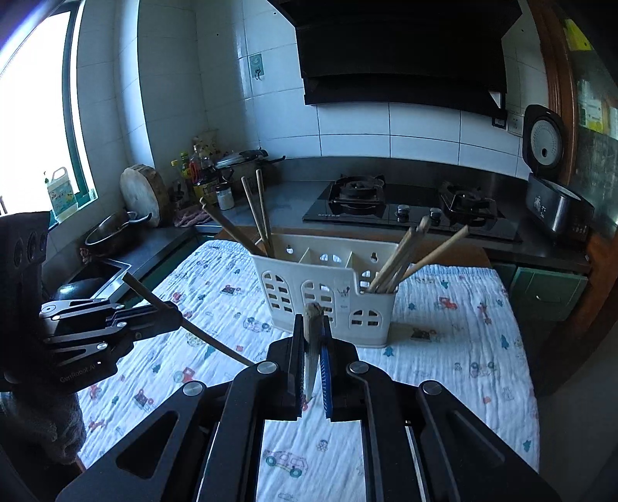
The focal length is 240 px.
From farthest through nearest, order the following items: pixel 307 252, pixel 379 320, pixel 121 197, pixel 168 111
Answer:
1. pixel 121 197
2. pixel 168 111
3. pixel 307 252
4. pixel 379 320

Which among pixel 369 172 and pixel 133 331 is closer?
pixel 133 331

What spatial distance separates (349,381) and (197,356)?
0.35 m

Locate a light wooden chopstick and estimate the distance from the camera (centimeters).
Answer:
[312, 320], 11.4 centimeters

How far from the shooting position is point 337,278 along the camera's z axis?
0.27 m

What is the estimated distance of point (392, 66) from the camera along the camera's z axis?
651mm

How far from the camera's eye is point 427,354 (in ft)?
0.99

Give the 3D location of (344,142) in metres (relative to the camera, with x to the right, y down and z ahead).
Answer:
(0.171, -0.564, 1.002)

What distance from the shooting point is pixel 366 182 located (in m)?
0.89

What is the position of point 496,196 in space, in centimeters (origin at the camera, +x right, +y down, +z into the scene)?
(89.9, -31.8, 83.5)

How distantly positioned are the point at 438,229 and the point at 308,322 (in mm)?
671

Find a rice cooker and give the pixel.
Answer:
[552,185]

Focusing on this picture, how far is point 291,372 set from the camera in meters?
0.08

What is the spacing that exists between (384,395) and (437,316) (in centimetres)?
35.7

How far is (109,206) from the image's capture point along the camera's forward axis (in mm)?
866

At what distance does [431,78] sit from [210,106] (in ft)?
3.77

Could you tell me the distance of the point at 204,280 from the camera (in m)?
0.52

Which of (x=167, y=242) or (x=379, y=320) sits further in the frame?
(x=167, y=242)

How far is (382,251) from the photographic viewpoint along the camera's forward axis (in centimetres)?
30.2

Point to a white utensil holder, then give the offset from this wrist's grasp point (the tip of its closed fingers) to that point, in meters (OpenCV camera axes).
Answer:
[328, 290], offset (0.024, -0.003, 0.160)
